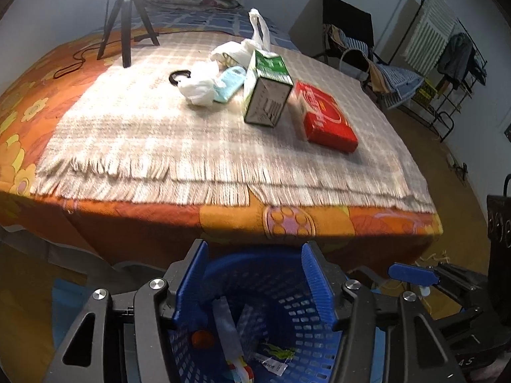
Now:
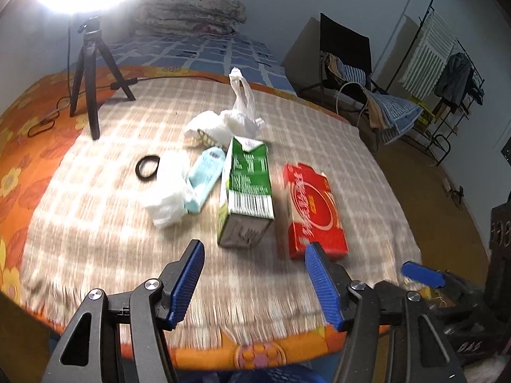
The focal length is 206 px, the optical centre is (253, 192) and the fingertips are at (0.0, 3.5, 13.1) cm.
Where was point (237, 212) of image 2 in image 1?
[264, 76]
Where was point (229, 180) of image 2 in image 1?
[255, 67]
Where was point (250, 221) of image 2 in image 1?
[274, 86]
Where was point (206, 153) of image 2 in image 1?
[230, 70]
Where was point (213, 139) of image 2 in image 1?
[235, 61]
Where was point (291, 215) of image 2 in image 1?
[305, 109]
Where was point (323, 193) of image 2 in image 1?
[331, 103]
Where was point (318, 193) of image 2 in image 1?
[327, 102]
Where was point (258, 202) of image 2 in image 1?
[280, 77]
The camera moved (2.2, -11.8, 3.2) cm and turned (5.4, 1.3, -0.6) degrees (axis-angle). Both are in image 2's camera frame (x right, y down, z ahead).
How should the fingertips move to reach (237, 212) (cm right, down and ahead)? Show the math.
Match in image 1: (264, 76)
Lens distortion: too large to triangulate
Depth by eye ≈ 16.9 cm
Right of the camera = (x − centre x) × depth ÷ focal length = (237 − 253) × 16.9 ÷ 206 = -1.3 cm
Down from the camera = (y − centre y) × depth ÷ focal length = (212 − 192) × 16.9 ÷ 206 = 1.6 cm
Offset = (right, down, depth) − fingertips = (-1.3, 1.6, 16.9) − (0.0, 3.5, 13.1) = (-1.3, -1.9, 3.8) cm
Is that point where the fingertips would close? no
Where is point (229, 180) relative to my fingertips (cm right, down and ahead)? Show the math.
Match in image 1: (255, 67)
Lens distortion: too large to triangulate
Depth by eye ≈ 19.5 cm
Right of the camera = (x − centre x) × depth ÷ focal length = (229 − 253) × 19.5 ÷ 206 = -2.3 cm
Down from the camera = (y − centre y) × depth ÷ focal length = (180 − 192) × 19.5 ÷ 206 = -1.1 cm
Offset = (right, down, depth) − fingertips = (-2.3, -1.1, 19.5) − (0.0, 3.5, 13.1) = (-2.3, -4.6, 6.4) cm
Is that point where the fingertips would close? no
